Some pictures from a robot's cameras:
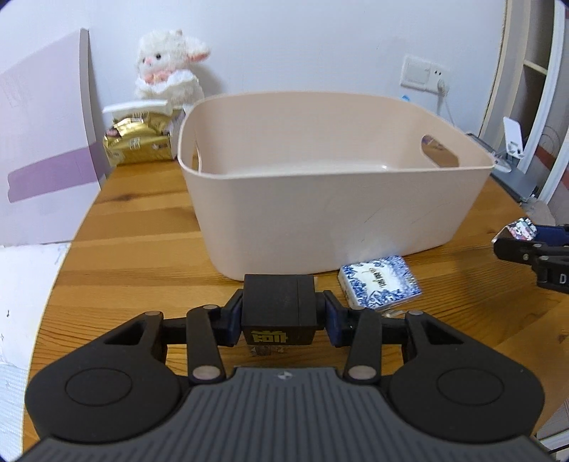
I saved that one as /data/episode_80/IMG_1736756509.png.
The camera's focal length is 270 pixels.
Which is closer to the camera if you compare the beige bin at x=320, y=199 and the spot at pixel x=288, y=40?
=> beige bin at x=320, y=199
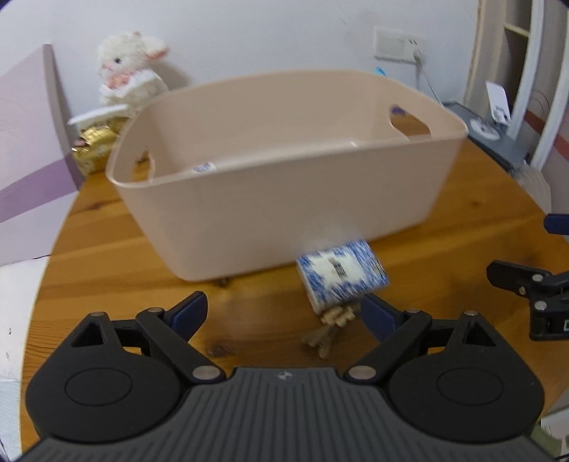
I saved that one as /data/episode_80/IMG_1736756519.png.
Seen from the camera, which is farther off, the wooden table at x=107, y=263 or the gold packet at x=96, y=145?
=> gold packet
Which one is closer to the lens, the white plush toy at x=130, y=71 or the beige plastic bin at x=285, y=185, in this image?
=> beige plastic bin
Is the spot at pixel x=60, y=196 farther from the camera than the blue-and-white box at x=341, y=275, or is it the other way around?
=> spot at pixel x=60, y=196
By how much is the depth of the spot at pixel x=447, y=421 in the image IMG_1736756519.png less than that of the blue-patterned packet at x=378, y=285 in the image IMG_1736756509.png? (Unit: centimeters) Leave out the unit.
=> 17.0
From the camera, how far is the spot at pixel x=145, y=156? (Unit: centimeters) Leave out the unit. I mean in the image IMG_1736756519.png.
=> 38.5
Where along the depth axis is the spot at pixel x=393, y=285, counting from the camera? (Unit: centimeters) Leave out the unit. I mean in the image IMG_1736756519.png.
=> 21.3
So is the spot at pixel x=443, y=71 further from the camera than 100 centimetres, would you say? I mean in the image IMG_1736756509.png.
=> No.
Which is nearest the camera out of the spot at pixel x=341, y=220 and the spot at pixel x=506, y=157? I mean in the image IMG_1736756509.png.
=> spot at pixel x=341, y=220
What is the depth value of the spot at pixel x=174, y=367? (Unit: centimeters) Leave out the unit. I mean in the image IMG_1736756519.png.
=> 6.2
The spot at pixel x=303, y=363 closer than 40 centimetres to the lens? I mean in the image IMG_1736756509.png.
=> Yes.
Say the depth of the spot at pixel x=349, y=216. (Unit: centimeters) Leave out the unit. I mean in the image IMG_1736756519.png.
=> 19.0
